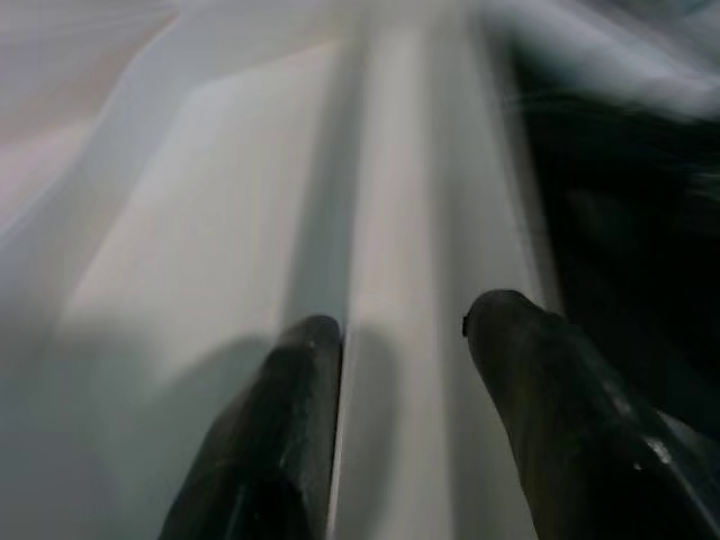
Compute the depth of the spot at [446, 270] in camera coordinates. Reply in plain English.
5.1 inches, roughly.
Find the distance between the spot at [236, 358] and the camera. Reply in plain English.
Close to 4.8 inches.
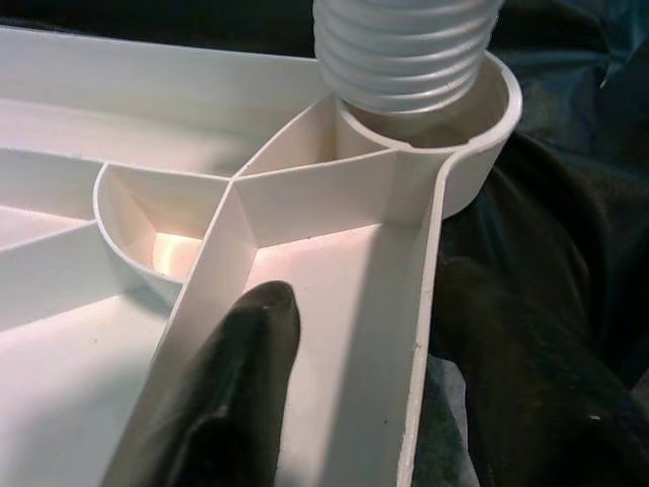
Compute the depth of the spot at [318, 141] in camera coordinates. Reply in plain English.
6.1 inches, roughly.
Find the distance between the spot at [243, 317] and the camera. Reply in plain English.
Close to 3.0 inches.
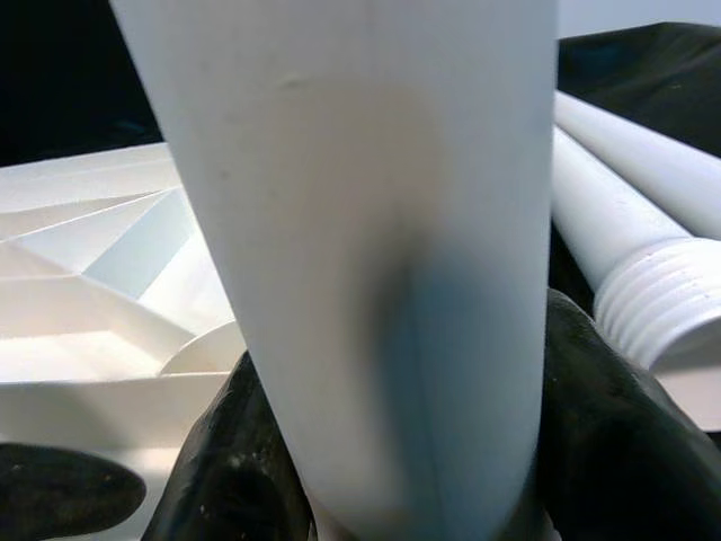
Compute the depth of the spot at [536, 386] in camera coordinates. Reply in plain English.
2.3 inches, roughly.
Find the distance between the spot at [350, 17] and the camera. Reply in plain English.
Close to 1.6 inches.
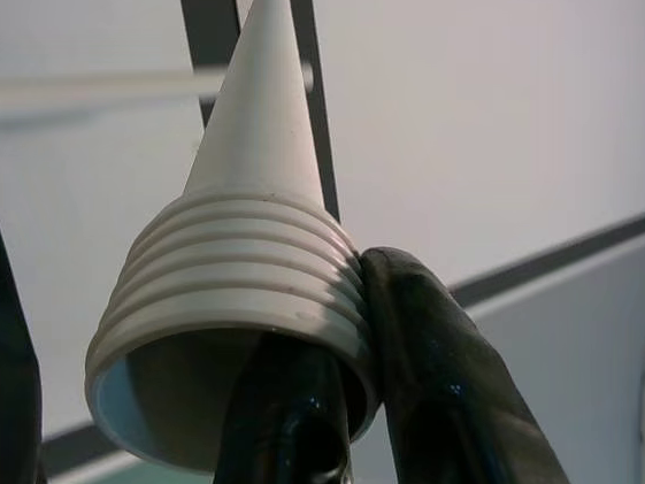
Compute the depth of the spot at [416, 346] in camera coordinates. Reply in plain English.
2.5 inches, roughly.
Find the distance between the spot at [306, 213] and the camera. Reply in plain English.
Close to 3.2 inches.
